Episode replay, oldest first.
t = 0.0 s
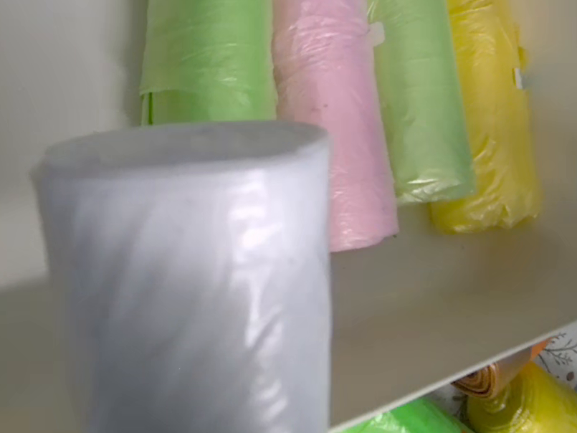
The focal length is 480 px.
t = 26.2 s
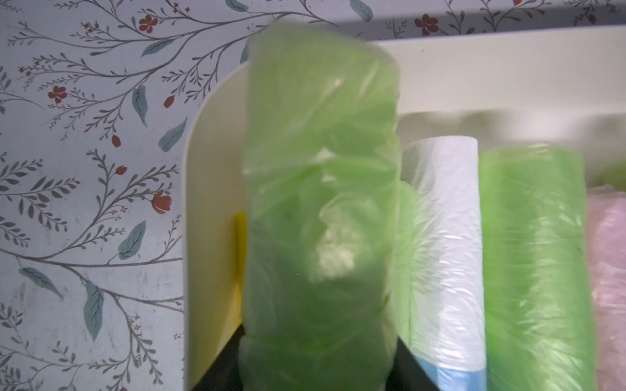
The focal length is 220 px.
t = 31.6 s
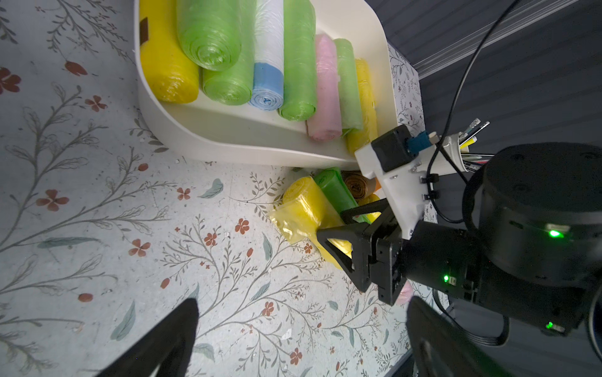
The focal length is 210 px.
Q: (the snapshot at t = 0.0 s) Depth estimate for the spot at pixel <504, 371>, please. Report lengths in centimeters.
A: 26.5
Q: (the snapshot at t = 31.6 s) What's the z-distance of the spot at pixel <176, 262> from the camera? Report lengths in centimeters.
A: 19.3
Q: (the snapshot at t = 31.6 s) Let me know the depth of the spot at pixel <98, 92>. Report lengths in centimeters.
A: 17.2
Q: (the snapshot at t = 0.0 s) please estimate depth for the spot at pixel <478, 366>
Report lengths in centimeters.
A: 20.2
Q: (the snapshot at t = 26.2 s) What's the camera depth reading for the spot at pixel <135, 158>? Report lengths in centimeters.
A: 17.7
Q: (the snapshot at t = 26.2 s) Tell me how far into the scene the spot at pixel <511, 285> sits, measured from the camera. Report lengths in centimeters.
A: 11.2
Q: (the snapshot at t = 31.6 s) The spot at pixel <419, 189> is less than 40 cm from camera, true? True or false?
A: True
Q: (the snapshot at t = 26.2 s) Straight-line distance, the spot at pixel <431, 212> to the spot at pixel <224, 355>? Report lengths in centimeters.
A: 11.0
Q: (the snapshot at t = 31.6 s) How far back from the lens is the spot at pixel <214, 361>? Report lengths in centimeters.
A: 20.3
